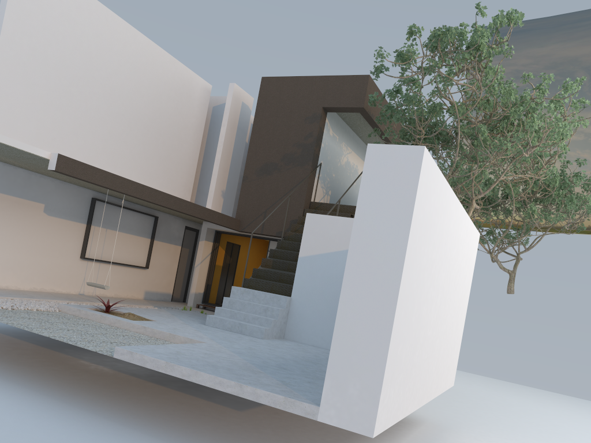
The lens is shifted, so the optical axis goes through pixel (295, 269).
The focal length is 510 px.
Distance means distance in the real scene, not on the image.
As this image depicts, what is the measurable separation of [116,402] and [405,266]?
3.81 meters

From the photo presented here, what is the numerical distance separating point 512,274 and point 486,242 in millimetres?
1907

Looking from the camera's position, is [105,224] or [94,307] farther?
[105,224]

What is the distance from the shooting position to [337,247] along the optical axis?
8.65 metres

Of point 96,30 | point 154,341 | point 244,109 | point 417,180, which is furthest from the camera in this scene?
point 244,109

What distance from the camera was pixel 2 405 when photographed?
16.7 ft

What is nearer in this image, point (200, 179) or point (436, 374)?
point (436, 374)

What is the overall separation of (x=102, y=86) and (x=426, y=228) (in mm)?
8453

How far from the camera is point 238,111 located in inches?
524

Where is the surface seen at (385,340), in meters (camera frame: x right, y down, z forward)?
(0.71, 0.56, 4.05)

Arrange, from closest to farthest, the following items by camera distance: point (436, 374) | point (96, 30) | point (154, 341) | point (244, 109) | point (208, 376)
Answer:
1. point (208, 376)
2. point (436, 374)
3. point (154, 341)
4. point (96, 30)
5. point (244, 109)

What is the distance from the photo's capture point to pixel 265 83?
12205 millimetres

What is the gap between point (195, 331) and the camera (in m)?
7.68

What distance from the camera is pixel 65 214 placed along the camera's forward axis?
10070 mm

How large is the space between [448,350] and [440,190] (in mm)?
2770

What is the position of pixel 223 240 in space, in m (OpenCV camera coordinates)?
(-1.93, -0.78, 13.57)

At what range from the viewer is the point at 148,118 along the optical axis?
1163cm

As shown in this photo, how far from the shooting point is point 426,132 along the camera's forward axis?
10.0 metres

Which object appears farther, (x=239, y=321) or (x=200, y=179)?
(x=200, y=179)

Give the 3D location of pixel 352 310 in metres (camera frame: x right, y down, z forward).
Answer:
(0.47, 0.34, 4.19)

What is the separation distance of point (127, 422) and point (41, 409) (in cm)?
86

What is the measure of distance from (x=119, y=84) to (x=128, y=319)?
5674 millimetres

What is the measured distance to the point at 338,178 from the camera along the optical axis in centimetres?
1291
